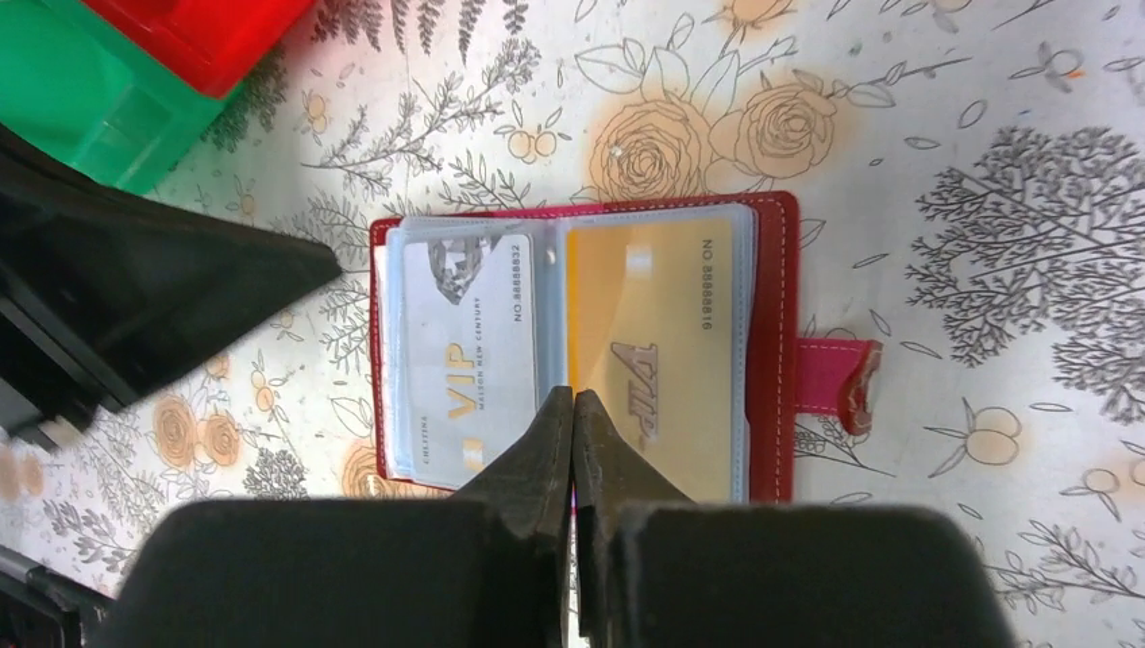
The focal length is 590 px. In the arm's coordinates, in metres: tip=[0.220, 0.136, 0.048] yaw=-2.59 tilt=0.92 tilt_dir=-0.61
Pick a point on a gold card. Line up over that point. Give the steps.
Gold card: at (650, 269)
Going straight down, the gripper lands at: (625, 385)
Error right in the picture ≈ 0.008 m
Error up in the picture ≈ 0.035 m
Picture right, in the arm's axes = (cos(yaw), sin(yaw)) = (cos(-2.59), sin(-2.59)) = (-0.852, -0.524)
Picture up, in the arm's axes = (-sin(yaw), cos(yaw)) = (0.524, -0.852)
Move = error right * picture right + error up * picture up = 0.008 * (-0.852, -0.524) + 0.035 * (0.524, -0.852) = (0.012, -0.034) m
New position = tip + move = (0.220, 0.136) + (0.012, -0.034) = (0.232, 0.102) m
Length of the move = sqrt(0.012^2 + (-0.034)^2) = 0.036 m
Lined up already (within 0.02 m)? 0.036 >= 0.02, so no
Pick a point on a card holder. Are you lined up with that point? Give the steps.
Card holder: at (768, 208)
Going straight down, the gripper lands at: (625, 385)
Error right in the picture ≈ 0.040 m
Error up in the picture ≈ 0.051 m
Picture right, in the arm's axes = (cos(yaw), sin(yaw)) = (cos(-2.59), sin(-2.59)) = (-0.852, -0.524)
Picture up, in the arm's axes = (-sin(yaw), cos(yaw)) = (0.524, -0.852)
Move = error right * picture right + error up * picture up = 0.040 * (-0.852, -0.524) + 0.051 * (0.524, -0.852) = (-0.007, -0.064) m
New position = tip + move = (0.220, 0.136) + (-0.007, -0.064) = (0.213, 0.072) m
Length of the move = sqrt((-0.007)^2 + (-0.064)^2) = 0.064 m
Lined up (within 0.02 m)? 0.064 >= 0.02, so no
